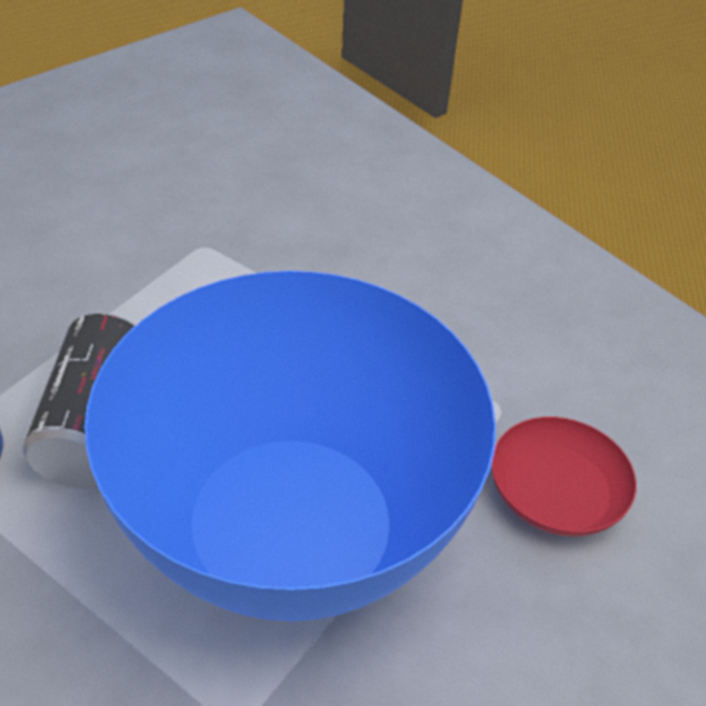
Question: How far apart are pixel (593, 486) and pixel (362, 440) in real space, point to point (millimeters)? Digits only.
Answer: 167

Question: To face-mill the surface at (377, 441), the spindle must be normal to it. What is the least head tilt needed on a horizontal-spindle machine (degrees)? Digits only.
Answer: 33

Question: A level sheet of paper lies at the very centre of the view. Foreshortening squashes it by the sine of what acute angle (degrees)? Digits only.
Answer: 46

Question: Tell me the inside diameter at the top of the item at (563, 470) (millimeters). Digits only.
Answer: 97

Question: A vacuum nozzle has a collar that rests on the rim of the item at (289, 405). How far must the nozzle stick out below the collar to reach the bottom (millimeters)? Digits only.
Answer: 123

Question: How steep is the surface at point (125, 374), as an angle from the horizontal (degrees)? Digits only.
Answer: 79

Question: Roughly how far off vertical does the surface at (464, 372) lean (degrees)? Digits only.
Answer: 7

